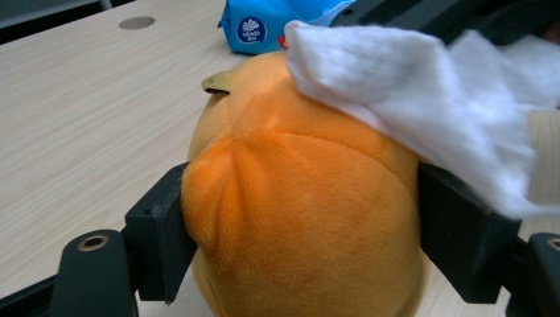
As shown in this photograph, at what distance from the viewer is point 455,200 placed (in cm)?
6.8

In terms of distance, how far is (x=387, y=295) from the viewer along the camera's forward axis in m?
0.07

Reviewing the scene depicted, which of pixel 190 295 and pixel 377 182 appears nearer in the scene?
pixel 377 182

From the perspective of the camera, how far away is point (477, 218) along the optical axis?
2.48 inches

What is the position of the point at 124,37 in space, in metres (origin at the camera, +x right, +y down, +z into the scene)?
(-0.207, -0.162, 0.380)

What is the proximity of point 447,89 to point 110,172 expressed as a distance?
0.23m

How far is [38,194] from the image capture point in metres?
0.20

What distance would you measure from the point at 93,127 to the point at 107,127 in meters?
0.01

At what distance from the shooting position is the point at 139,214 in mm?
67

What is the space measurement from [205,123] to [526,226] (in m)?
0.21

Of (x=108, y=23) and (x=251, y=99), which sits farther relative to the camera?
(x=108, y=23)

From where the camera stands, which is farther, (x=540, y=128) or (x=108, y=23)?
(x=108, y=23)

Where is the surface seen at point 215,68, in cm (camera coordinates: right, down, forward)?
(-7.2, -10.2, 32.3)

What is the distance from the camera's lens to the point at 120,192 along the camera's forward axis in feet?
0.67

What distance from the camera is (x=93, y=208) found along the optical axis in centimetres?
19.6

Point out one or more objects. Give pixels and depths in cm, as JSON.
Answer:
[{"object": "plush", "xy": [297, 218], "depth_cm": 6.6}]

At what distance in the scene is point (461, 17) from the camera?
0.08m
